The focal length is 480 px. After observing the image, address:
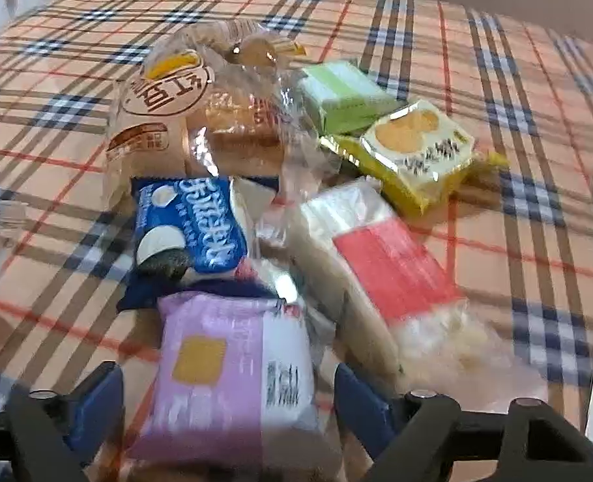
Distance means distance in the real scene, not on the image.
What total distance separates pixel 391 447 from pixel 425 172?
0.171 meters

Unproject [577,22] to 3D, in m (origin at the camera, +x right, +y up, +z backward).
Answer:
(0.933, 0.693, -1.251)

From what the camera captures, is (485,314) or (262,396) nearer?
(262,396)

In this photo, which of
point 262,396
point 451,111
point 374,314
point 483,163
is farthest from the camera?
point 451,111

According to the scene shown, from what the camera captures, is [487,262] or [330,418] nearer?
[330,418]

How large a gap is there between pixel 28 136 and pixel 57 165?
0.044 m

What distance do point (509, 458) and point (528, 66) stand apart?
404 millimetres

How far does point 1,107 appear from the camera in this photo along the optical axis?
11.46 inches

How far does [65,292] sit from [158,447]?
0.091 metres

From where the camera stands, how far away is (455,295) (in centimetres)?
15.9

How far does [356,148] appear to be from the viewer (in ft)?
0.763

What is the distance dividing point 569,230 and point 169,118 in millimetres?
211

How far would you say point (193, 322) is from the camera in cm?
15.1

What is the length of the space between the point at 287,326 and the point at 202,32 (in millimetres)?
190

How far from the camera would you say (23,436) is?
67 mm

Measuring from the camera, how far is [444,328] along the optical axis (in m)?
0.149

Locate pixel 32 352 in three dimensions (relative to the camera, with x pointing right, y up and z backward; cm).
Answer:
(-10.2, -4.4, -16.5)

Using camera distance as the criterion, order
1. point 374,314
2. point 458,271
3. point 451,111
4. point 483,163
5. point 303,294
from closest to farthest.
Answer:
point 374,314
point 303,294
point 458,271
point 483,163
point 451,111

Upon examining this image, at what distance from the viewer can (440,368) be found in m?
0.141

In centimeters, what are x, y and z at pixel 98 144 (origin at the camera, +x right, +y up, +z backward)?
(-11.4, 5.8, -26.1)

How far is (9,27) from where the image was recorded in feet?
1.336

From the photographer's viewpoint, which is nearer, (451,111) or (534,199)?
(534,199)

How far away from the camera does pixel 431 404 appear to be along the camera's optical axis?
9.2cm
